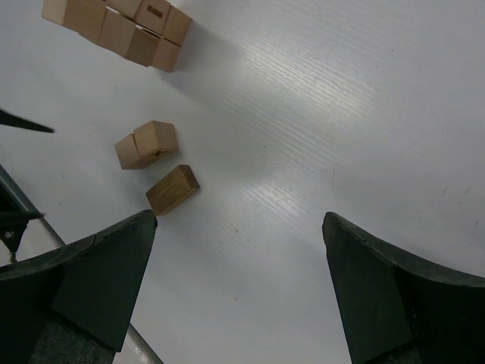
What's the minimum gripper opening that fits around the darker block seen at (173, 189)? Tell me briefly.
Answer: Around 3.4 centimetres, I'd say.
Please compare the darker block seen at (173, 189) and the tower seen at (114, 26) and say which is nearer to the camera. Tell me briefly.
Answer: That's the tower.
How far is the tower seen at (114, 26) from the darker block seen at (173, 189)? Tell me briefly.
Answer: ~15.5 centimetres
